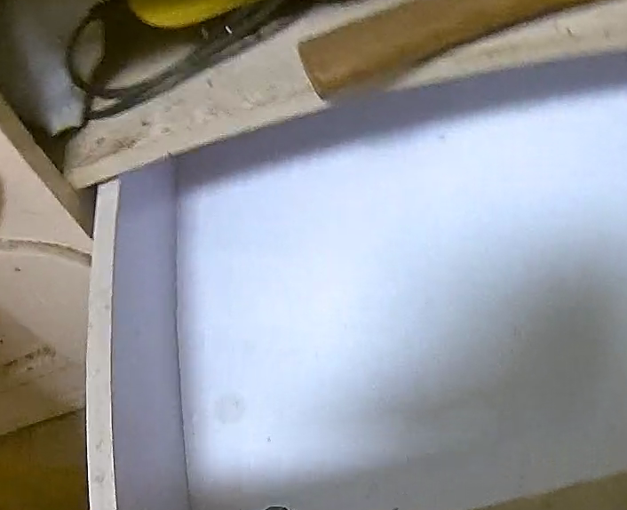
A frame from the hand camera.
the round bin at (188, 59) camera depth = Round bin not visible.
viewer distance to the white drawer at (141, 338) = 29.9 cm.
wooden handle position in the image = (514, 2)
